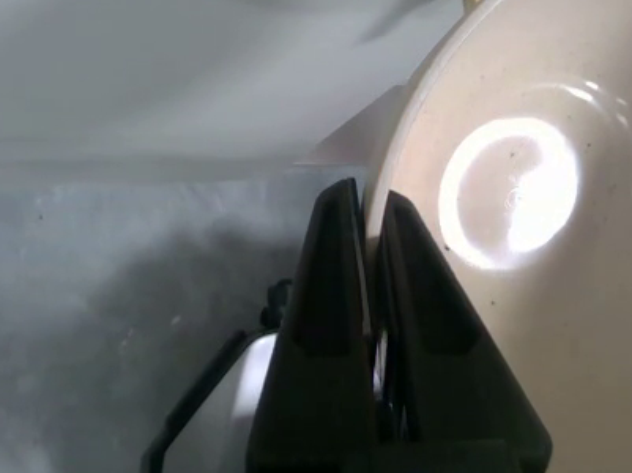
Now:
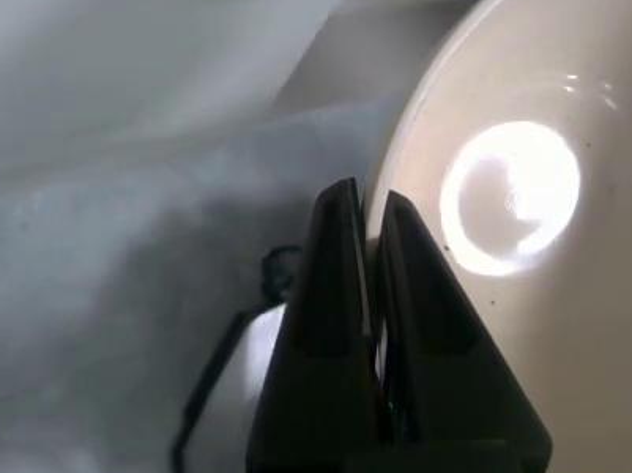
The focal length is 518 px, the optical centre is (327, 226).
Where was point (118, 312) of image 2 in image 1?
[110, 318]
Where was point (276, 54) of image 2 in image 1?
[335, 110]
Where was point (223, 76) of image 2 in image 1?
[285, 118]
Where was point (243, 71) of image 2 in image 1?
[302, 118]
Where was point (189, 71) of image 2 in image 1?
[264, 109]
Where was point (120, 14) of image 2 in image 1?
[246, 54]
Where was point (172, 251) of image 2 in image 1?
[174, 269]
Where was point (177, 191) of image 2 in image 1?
[190, 214]
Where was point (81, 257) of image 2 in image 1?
[87, 258]
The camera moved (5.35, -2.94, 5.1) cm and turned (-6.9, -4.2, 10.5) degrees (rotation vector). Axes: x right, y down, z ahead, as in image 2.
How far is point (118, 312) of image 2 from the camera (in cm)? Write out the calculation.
Same point in image 1: (110, 318)
Lens distortion: small
Corrected for the turn = (110, 318) rotated by (6.9, 4.2, -10.5) degrees = (170, 286)
Parallax in x = 170 − 118 = 52 px
Pixels from centre = 170 − 327 = -157 px
Depth = (focal length × move right − pixels from centre × move ahead) ÷ parallax = (518 × 5.35 − (-157) × 5.1) ÷ 52 = (2771.3 − (-800.7)) ÷ 52 = 3572 ÷ 52 = 68.7 cm
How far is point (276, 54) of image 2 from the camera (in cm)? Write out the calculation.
Same point in image 1: (335, 110)
Lens distortion: small
Corrected for the turn = (335, 110) rotated by (6.9, 4.2, -10.5) degrees = (346, 39)
Parallax in x = 346 − 276 = 70 px
Pixels from centre = 346 − 327 = 19 px
Depth = (focal length × move right − pixels from centre × move ahead) ÷ parallax = (518 × 5.35 − 19 × 5.1) ÷ 70 = (2771.3 − 96.9) ÷ 70 = 2674.4 ÷ 70 = 38.2 cm
